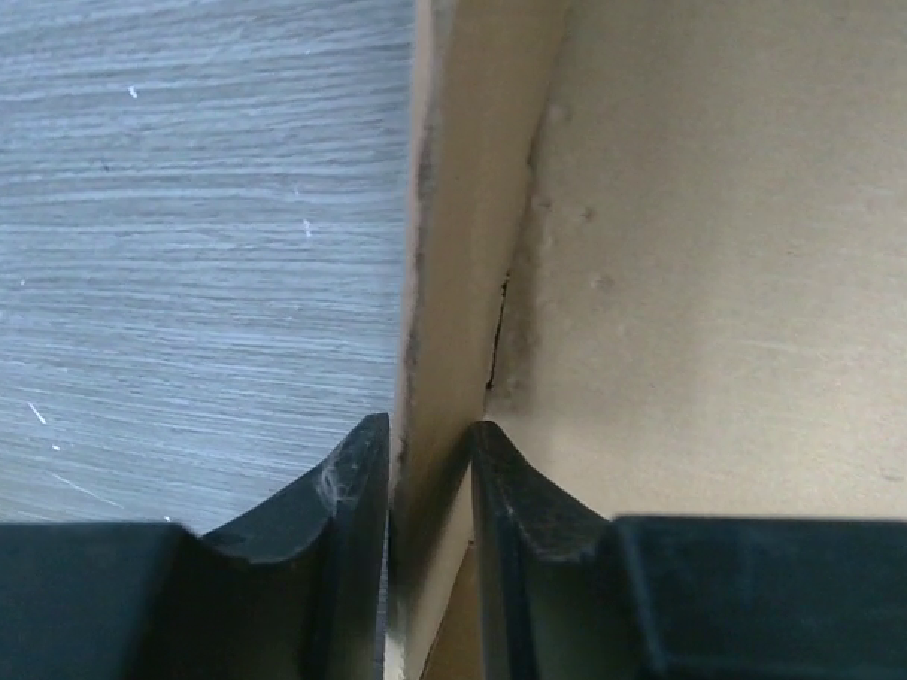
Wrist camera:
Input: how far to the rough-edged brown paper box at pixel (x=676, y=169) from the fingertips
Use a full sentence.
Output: Measured at the fingertips, my distance to the rough-edged brown paper box is 8.2 cm.
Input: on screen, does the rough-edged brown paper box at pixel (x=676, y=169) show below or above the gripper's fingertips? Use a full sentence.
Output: In the photo, the rough-edged brown paper box at pixel (x=676, y=169) is above the gripper's fingertips.
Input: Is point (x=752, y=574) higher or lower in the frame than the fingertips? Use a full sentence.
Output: Point (x=752, y=574) is lower in the frame.
